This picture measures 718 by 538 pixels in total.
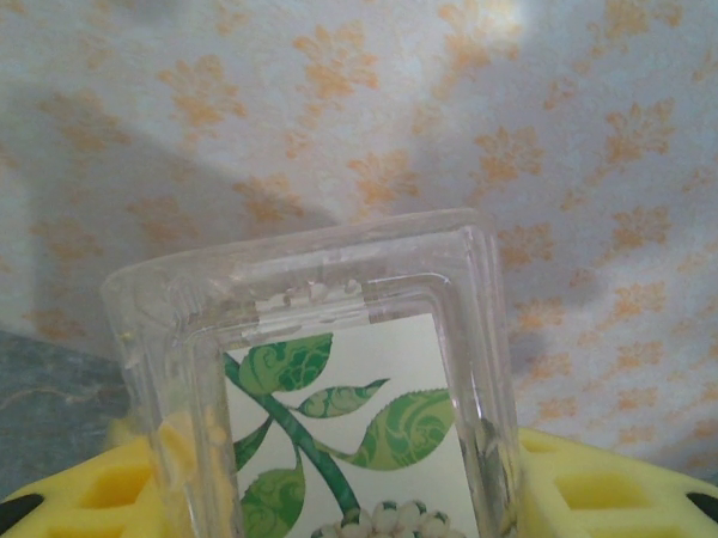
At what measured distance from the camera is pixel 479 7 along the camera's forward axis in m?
0.282

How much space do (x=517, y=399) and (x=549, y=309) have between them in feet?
0.533

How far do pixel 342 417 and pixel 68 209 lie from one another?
407 millimetres

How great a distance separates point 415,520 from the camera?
0.063 m

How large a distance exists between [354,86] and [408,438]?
0.291 metres

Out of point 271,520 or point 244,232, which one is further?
point 244,232

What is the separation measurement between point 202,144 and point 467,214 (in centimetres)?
21.1

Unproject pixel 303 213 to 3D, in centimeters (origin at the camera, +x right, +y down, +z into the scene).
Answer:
(-4.6, -4.6, 38.8)

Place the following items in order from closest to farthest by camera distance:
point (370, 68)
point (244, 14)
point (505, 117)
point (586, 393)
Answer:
point (244, 14) → point (370, 68) → point (505, 117) → point (586, 393)

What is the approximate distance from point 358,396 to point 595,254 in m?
0.409

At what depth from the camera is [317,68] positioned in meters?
0.308

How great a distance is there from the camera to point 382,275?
0.070 metres

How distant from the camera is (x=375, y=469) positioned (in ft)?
0.208

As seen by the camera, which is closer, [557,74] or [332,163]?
[557,74]

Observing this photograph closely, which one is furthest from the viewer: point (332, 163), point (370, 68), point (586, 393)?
point (586, 393)

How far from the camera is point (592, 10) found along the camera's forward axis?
28.2cm

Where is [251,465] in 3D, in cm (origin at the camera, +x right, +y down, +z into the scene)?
(-1.5, 2.7, 6.4)

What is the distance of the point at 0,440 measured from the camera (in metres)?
0.425

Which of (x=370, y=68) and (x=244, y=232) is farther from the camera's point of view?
(x=244, y=232)

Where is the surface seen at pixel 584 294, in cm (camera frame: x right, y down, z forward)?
(21.6, 2.5, 45.0)

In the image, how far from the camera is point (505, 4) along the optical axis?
0.280 metres

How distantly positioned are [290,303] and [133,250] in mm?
396

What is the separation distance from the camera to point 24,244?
1.350 ft
